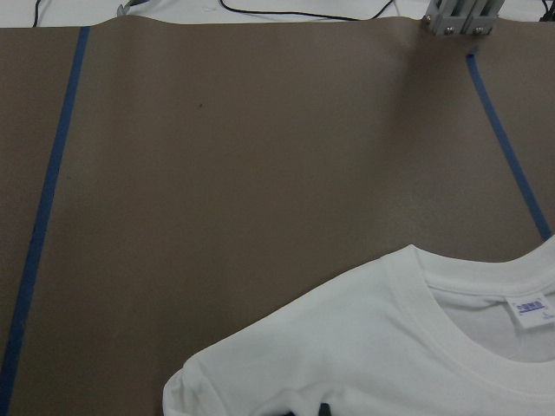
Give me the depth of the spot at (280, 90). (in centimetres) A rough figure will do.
39 cm
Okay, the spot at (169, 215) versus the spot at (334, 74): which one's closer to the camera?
the spot at (169, 215)
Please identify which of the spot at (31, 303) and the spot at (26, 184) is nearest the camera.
the spot at (31, 303)
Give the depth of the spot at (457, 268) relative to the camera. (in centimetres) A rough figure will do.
31 cm
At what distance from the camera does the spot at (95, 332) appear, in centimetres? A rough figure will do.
27 cm
